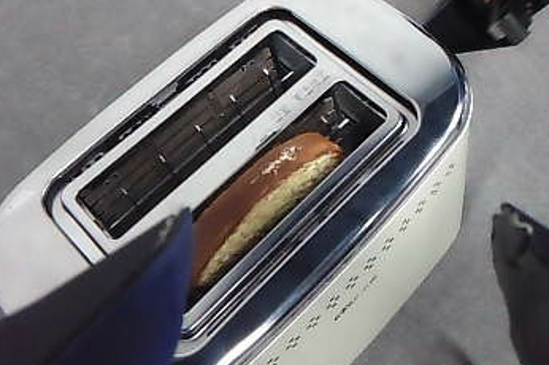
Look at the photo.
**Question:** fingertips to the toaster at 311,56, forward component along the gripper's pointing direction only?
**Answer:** 27 centimetres

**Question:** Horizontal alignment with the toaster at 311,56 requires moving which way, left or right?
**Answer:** left

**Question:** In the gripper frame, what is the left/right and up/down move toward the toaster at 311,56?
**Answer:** 2 centimetres to the left and 5 centimetres down

